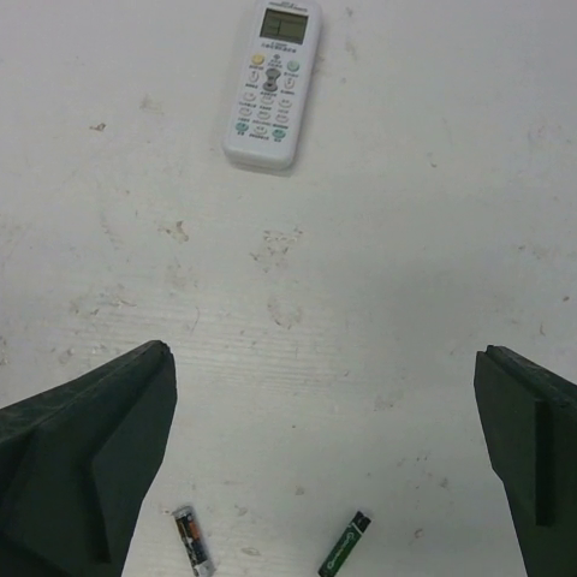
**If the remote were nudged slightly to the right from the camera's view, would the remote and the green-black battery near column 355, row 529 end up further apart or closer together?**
closer together

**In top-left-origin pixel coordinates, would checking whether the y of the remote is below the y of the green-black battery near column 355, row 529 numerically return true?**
yes

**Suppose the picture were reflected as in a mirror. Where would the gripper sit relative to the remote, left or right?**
left

